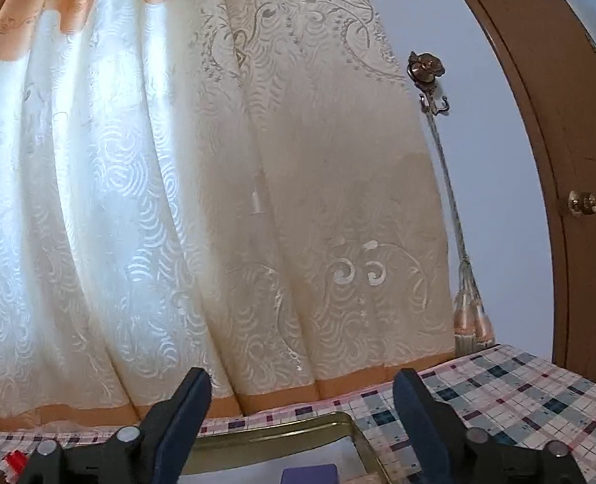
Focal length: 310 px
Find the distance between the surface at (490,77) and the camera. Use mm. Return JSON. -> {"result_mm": 475}
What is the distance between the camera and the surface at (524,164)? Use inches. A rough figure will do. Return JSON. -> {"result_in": 19}
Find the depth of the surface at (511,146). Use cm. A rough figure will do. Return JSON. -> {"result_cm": 47}
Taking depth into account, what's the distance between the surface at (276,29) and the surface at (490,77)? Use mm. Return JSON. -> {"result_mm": 449}
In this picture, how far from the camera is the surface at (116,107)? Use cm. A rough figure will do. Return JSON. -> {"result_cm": 31}
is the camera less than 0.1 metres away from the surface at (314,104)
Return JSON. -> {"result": false}
